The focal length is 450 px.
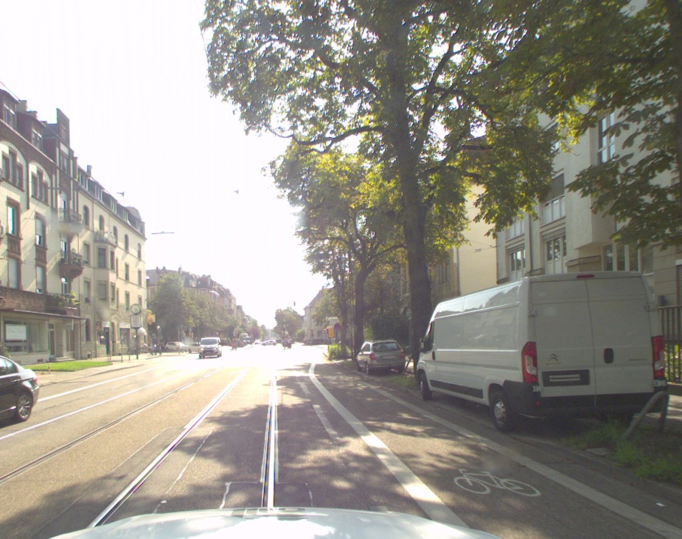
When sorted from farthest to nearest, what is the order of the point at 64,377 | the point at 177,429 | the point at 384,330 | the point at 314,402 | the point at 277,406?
the point at 384,330
the point at 64,377
the point at 314,402
the point at 277,406
the point at 177,429

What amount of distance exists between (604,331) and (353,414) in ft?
14.5

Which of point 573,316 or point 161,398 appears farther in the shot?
point 161,398

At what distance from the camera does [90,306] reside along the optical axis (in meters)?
38.6

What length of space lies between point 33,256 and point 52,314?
444 cm

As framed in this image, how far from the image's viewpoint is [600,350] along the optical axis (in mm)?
7427

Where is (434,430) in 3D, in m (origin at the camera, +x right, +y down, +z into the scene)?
(1.55, 2.71, 7.80)

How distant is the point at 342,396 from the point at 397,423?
3.99 meters

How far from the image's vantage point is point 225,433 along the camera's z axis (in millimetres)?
6889

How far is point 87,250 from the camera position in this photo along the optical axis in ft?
129

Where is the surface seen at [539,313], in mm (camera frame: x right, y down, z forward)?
(2903, 699, 7425)

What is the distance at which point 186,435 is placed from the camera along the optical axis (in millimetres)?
6941

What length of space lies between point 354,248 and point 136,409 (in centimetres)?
2252

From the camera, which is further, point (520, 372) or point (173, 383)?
point (173, 383)

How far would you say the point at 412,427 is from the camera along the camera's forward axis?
313 inches

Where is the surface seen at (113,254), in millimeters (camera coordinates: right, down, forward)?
(-22953, -1672, 42923)

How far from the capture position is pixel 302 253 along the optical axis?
117 feet

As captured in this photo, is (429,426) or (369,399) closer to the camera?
(429,426)

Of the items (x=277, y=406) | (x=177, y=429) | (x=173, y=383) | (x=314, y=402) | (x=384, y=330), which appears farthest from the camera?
(x=384, y=330)

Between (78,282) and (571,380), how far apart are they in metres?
39.2

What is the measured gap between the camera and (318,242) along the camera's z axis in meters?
29.6

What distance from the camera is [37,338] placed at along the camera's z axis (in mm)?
28892

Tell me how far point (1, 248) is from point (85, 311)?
12.7m
